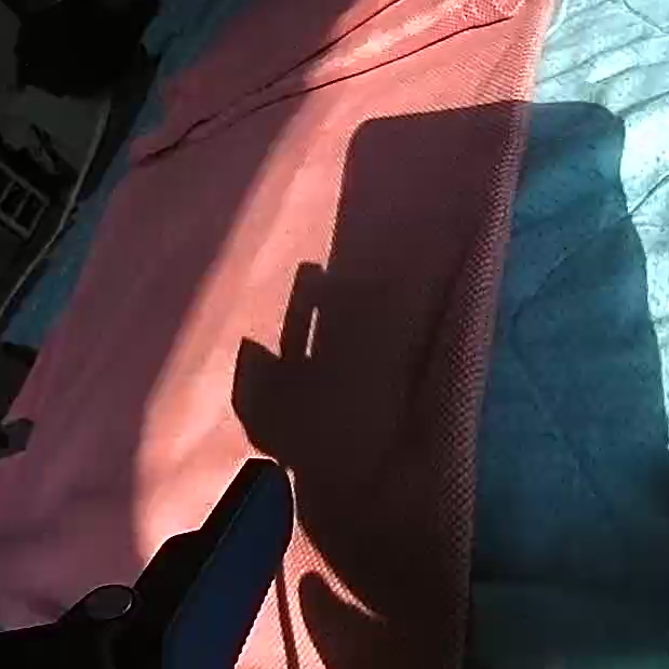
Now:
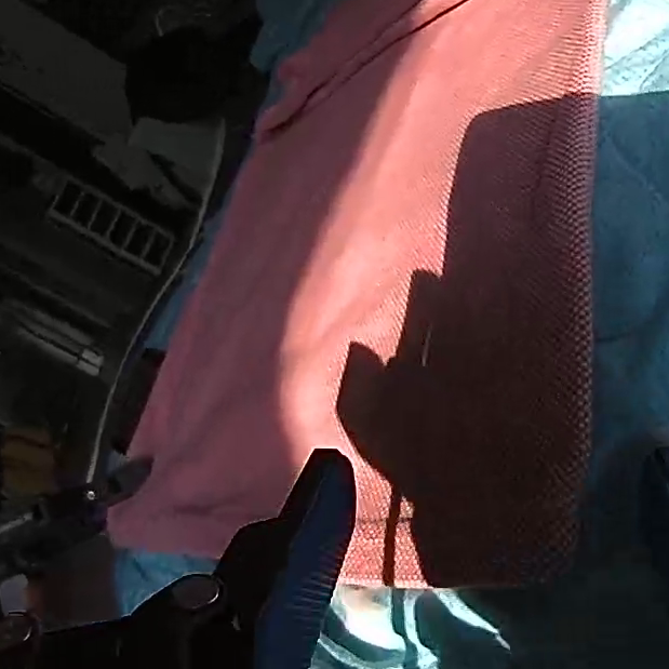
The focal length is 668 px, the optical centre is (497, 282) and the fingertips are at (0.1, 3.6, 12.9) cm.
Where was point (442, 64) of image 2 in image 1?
[331, 154]
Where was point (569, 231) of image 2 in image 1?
[453, 425]
